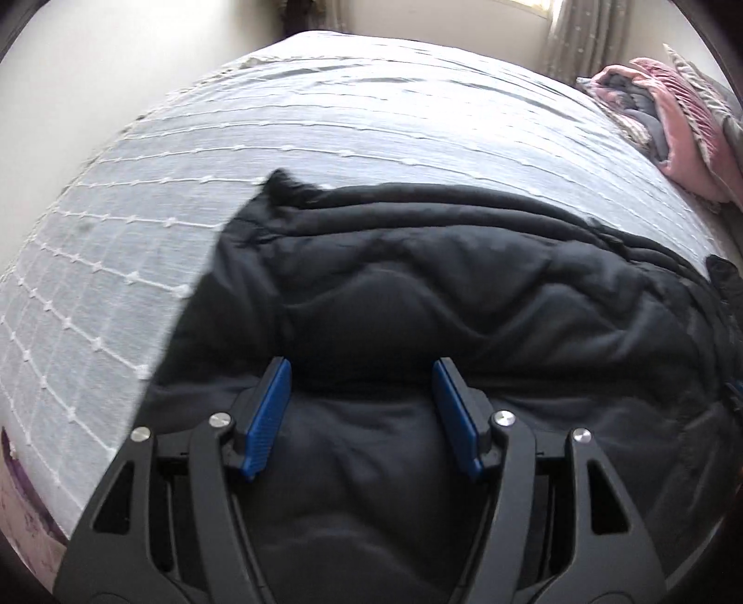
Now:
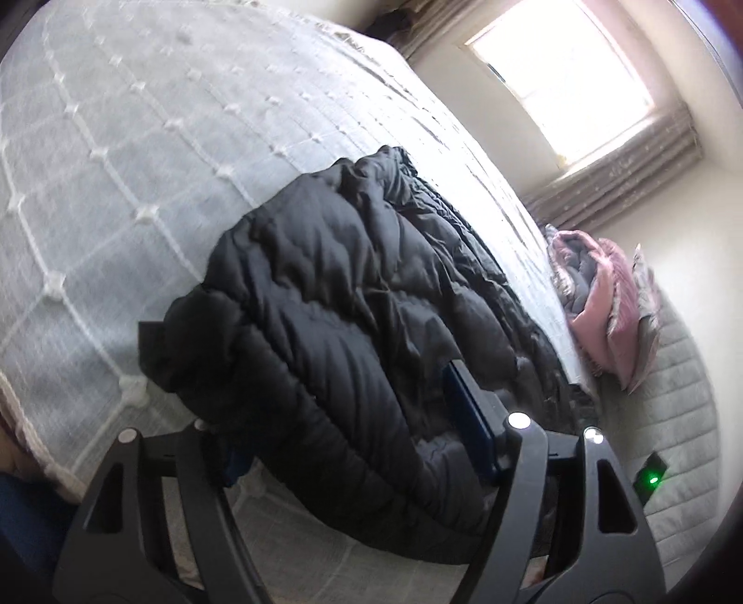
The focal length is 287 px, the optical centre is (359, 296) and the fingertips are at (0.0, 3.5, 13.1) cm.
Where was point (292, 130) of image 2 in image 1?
[192, 244]
